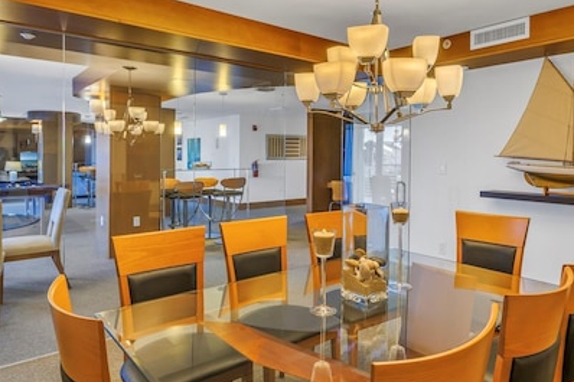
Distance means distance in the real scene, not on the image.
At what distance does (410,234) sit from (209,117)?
2.49 metres

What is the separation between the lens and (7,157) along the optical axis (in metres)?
3.65

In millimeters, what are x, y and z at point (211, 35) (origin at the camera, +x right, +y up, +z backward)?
(-569, 1186, -3400)

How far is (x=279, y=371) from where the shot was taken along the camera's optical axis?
170 centimetres

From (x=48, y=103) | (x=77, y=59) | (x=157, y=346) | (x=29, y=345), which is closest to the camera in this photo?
(x=157, y=346)

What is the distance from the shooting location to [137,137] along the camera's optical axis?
466 cm

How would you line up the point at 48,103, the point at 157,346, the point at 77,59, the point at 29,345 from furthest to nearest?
the point at 48,103
the point at 77,59
the point at 29,345
the point at 157,346

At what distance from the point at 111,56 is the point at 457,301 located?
3.34m

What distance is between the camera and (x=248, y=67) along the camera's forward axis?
13.7ft

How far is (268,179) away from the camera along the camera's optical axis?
18.0ft

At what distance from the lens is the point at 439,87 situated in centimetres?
232

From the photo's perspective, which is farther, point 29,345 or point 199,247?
point 29,345

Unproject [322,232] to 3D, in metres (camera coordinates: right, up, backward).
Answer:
(0.18, -0.20, -2.12)

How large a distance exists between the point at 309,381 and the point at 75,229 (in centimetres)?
680

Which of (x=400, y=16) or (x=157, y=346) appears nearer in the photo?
(x=157, y=346)

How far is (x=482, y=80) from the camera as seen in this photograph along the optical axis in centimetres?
407

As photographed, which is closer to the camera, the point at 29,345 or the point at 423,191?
the point at 29,345

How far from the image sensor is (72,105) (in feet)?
21.1

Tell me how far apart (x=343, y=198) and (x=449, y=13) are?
3.03 metres

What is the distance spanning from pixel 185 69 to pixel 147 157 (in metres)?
1.04

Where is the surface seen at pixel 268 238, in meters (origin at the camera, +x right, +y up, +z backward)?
(-0.11, -0.30, -2.77)

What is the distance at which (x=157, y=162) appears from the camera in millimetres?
4525

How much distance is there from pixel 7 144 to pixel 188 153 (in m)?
1.51
